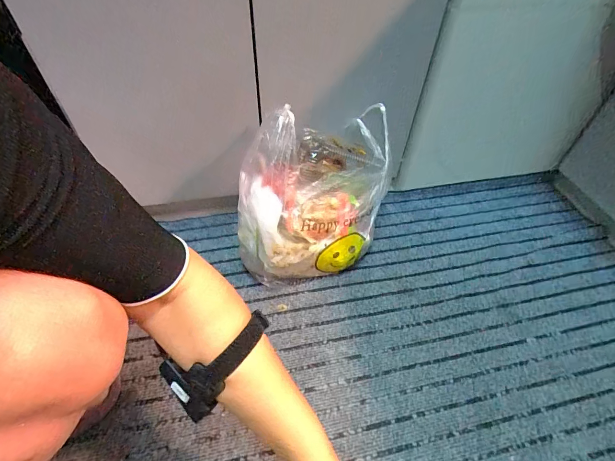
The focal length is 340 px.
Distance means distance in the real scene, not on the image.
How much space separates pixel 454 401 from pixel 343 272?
27.6 cm

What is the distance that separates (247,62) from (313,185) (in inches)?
8.06

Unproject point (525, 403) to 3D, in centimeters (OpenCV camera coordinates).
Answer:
(33.2, 26.5, 51.6)

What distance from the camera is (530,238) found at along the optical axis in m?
0.74

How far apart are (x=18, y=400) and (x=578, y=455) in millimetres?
652

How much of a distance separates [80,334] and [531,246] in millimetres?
799

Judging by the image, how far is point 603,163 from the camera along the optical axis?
0.77 metres

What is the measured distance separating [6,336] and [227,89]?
18.64 inches

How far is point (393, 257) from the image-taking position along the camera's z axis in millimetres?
692

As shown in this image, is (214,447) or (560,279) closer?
(214,447)

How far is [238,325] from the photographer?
302 millimetres

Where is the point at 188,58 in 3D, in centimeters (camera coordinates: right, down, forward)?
(-18.8, -27.3, 53.5)

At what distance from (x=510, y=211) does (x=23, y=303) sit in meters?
0.88

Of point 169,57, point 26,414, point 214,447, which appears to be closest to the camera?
point 26,414

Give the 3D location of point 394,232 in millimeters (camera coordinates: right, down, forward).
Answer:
(190, 5, 734)

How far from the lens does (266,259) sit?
1.875 feet

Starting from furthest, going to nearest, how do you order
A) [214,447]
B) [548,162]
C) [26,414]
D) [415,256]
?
[548,162] > [415,256] > [214,447] > [26,414]

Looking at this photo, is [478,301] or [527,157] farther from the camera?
[527,157]

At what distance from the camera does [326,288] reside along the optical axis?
2.087ft

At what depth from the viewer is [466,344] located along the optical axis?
0.57 m

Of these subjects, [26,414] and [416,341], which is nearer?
[26,414]

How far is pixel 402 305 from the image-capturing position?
61.6cm

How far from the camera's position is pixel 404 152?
0.76 m
